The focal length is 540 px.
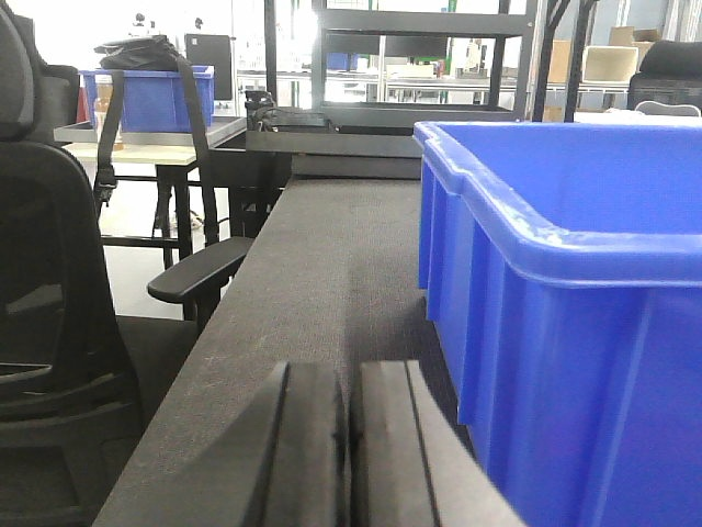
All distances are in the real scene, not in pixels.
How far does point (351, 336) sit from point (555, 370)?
10.48 inches

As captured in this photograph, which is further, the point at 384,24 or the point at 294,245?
the point at 384,24

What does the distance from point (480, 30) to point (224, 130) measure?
874 mm

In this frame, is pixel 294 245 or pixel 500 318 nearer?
pixel 500 318

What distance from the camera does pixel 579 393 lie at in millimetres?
222

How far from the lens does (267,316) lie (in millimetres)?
512

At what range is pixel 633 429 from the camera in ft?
0.723

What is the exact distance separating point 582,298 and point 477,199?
0.076 meters

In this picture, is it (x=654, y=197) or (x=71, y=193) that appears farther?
(x=71, y=193)

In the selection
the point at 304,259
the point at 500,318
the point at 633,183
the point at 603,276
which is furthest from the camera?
the point at 304,259

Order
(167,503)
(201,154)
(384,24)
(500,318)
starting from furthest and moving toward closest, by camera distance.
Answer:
(384,24), (201,154), (500,318), (167,503)

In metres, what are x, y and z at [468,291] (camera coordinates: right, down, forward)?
(0.072, 0.030, 0.303)

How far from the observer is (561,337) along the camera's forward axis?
213 millimetres

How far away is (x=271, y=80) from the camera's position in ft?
6.547

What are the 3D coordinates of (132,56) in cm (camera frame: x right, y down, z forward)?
(-56.2, -49.5, 148.5)

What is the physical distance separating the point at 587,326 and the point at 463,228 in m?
0.135

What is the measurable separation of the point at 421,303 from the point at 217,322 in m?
0.197

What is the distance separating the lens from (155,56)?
1477mm

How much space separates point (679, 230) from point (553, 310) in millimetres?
391

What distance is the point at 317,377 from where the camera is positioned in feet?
0.300

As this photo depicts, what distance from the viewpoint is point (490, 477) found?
0.837 feet

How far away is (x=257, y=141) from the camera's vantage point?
3.305ft

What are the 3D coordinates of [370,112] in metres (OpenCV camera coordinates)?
(0.102, -0.415, 1.787)
